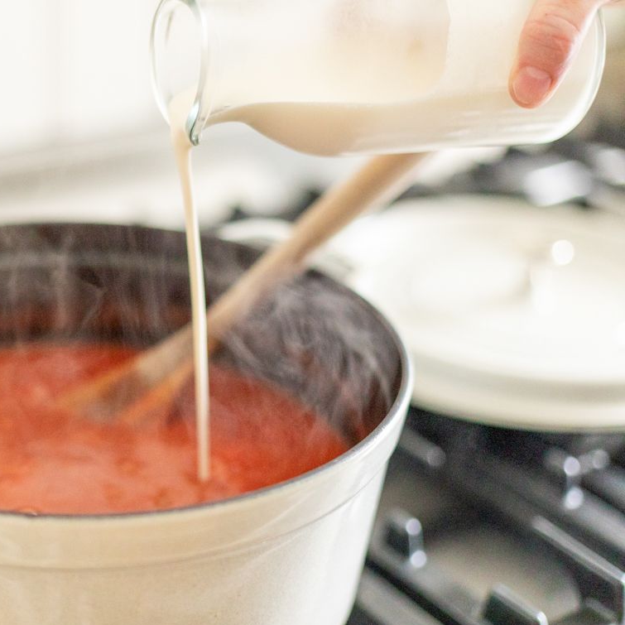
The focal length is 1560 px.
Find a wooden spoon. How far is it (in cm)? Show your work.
Pixel: (242, 296)
Edges: (89, 415), (423, 153)
Size in the image = sqrt((423 - 89)**2 + (415 - 153)**2) = 424 px
Physical size ~ 18.0 cm
Depth = focal length * physical size / size in the image = 1560 * 18.0 / 424 = 66.2 cm
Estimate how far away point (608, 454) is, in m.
0.702
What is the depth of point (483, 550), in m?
0.677
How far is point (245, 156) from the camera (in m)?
0.932
